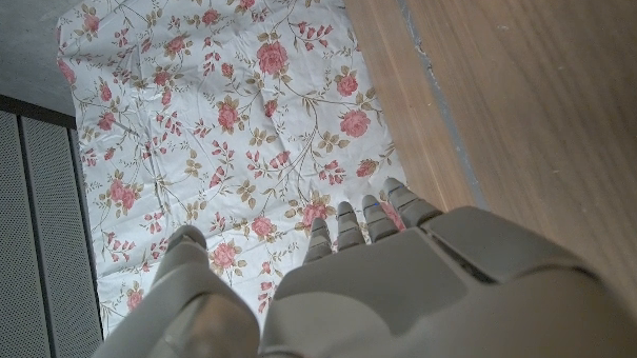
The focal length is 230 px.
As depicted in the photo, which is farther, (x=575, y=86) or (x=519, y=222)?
(x=519, y=222)

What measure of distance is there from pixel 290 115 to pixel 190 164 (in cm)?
29.5

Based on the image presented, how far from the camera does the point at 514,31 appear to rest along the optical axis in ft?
0.44

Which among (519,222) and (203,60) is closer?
(519,222)

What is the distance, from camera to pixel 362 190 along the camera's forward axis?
50.4cm

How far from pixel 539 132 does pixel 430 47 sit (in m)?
0.13

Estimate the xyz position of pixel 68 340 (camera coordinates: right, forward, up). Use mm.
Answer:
(-1115, 1015, -664)

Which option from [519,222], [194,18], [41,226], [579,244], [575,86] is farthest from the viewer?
[41,226]

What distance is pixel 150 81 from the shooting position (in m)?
0.67

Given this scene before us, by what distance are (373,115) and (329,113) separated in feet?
0.33

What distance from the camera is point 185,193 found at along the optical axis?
615mm

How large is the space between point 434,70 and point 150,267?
722 mm

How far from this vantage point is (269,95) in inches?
23.65

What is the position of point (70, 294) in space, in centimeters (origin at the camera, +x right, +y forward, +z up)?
(-116.3, 107.0, -49.7)

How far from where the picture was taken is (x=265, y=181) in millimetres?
565

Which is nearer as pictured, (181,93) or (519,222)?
(519,222)

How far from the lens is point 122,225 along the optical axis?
634 mm

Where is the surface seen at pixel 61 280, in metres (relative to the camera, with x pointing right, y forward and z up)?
(-1.189, 1.060, -0.433)

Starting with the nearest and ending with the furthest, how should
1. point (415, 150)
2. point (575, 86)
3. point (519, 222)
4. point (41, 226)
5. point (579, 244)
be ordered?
point (575, 86)
point (579, 244)
point (519, 222)
point (415, 150)
point (41, 226)

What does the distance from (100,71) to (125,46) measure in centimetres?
10.1

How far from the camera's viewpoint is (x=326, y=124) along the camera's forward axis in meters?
0.55

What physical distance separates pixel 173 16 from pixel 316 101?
1.757ft

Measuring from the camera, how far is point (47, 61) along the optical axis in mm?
1029
